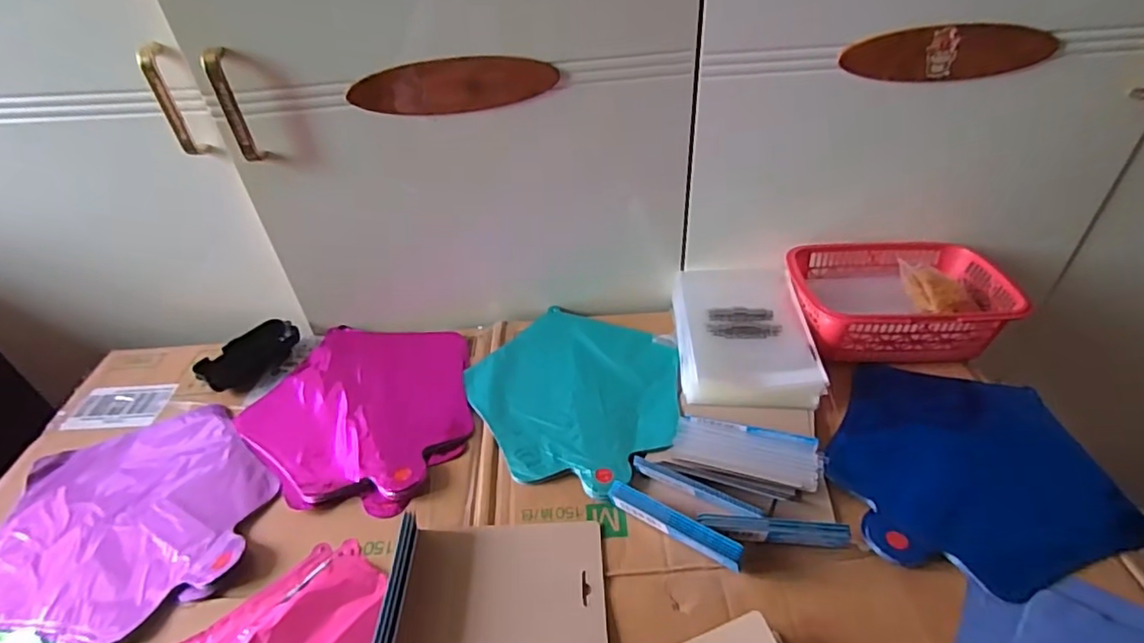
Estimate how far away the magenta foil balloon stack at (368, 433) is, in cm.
60.7
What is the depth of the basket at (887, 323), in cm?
63.8
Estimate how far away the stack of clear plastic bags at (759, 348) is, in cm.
63.2
